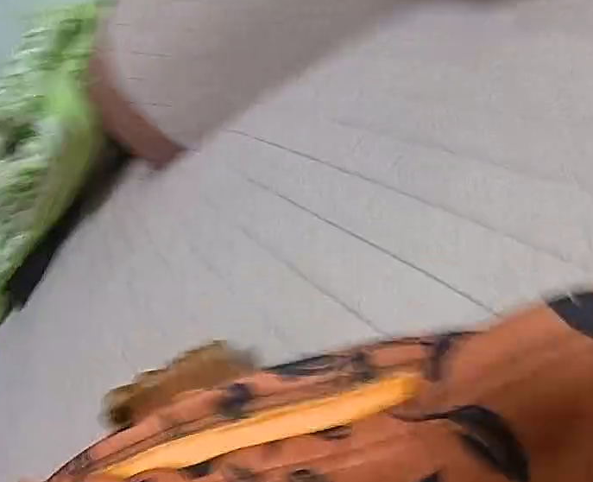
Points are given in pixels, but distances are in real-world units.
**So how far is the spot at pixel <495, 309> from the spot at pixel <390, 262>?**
62 millimeters

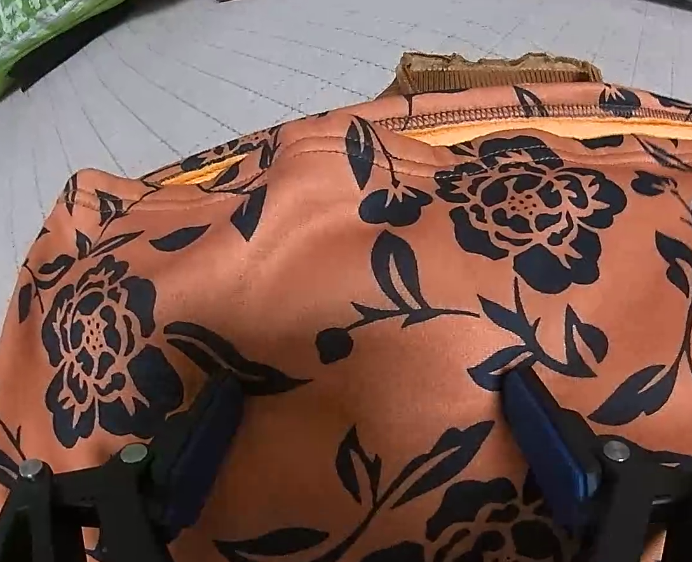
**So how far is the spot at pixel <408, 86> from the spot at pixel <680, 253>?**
141 millimeters

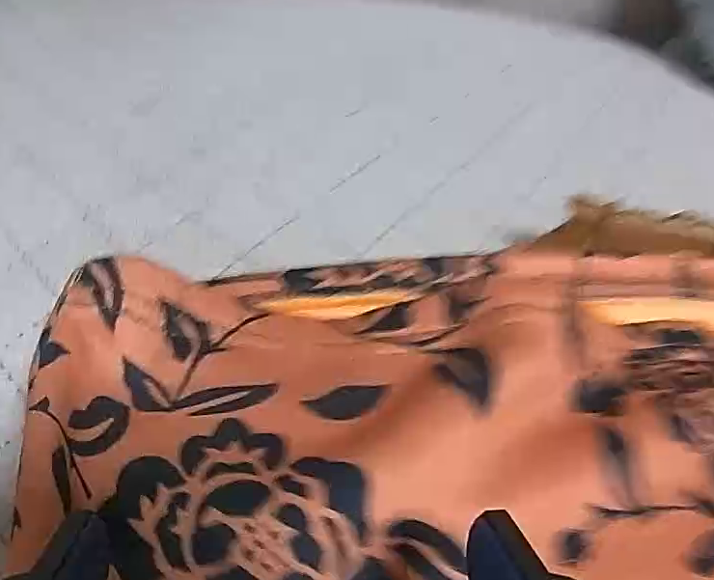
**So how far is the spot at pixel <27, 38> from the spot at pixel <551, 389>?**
447 millimeters

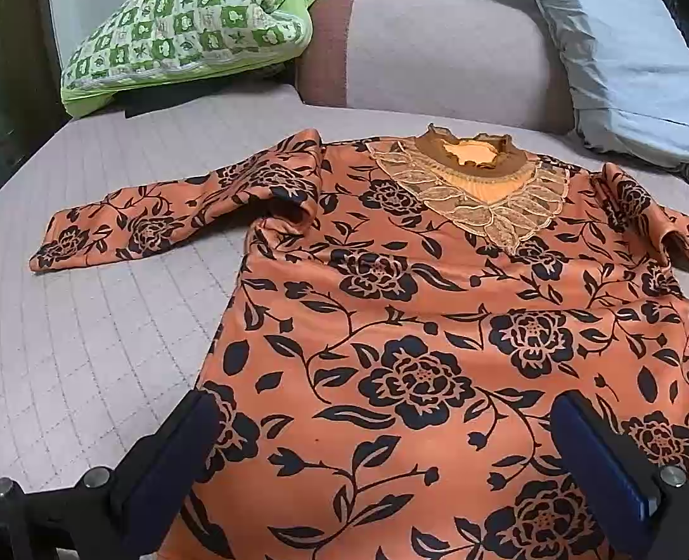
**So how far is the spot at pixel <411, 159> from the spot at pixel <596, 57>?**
395 millimeters

